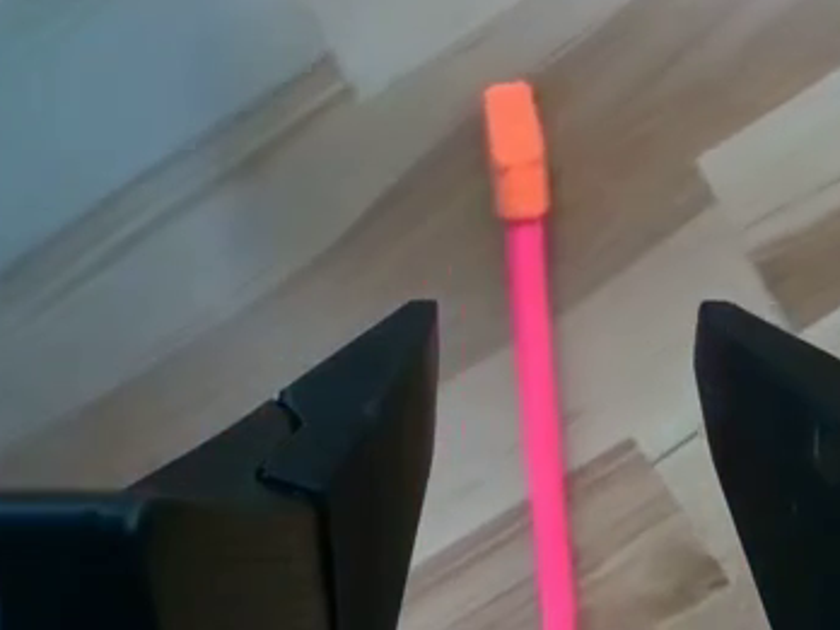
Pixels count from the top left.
[INFO] remaining stroke from the gripper tips to the pink pencil at (529, 368): 0.037 m.
[INFO] offset from gripper axis to the pink pencil at (529, 368): Left: 0.006 m; down: 0.027 m.
